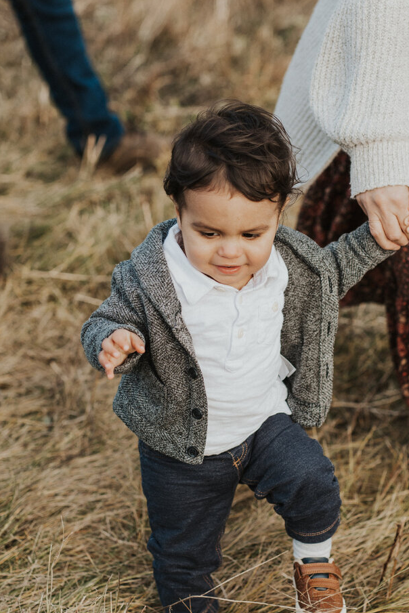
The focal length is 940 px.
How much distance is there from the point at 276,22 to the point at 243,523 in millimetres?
3133

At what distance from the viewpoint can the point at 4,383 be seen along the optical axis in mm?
2669

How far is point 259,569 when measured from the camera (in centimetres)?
204

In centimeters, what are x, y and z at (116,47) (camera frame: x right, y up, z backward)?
(-40, 118, -438)

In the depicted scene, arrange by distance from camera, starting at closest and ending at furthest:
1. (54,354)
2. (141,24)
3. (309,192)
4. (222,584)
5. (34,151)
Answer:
(222,584) → (309,192) → (54,354) → (34,151) → (141,24)

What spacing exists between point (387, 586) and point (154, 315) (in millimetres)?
818

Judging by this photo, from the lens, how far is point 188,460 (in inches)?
65.9

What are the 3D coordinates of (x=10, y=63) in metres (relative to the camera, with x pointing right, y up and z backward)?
(-0.87, 1.08, -4.30)

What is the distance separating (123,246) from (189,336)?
158 cm

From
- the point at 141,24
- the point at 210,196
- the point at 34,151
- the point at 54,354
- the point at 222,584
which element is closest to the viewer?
the point at 210,196

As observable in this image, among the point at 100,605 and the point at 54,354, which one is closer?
the point at 100,605

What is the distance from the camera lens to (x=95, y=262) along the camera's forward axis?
3.10 m

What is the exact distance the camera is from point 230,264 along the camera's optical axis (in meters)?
1.56

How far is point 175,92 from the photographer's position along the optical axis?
4.17m

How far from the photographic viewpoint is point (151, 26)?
4445mm

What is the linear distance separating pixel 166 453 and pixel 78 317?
1261 mm

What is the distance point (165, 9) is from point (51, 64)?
4.72ft

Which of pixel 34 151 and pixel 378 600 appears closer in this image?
pixel 378 600

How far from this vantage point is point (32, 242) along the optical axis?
3216mm

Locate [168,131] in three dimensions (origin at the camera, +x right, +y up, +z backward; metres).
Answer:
(-0.14, 0.70, -3.84)

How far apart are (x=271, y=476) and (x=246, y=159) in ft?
1.98

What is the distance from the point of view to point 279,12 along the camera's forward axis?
475 centimetres

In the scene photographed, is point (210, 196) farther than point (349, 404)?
No
